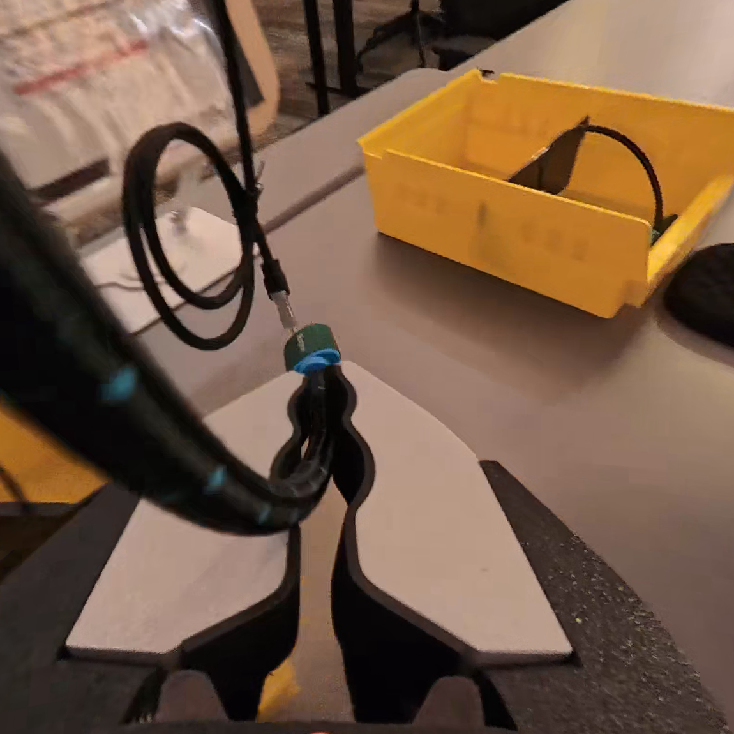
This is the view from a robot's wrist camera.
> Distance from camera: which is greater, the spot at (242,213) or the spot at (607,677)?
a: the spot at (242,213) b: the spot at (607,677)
a
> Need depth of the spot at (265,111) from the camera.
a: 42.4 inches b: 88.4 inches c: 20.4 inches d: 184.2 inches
c
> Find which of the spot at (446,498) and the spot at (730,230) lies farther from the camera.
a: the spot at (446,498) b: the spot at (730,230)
b
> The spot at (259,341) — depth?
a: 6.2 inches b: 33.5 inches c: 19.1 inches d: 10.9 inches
c
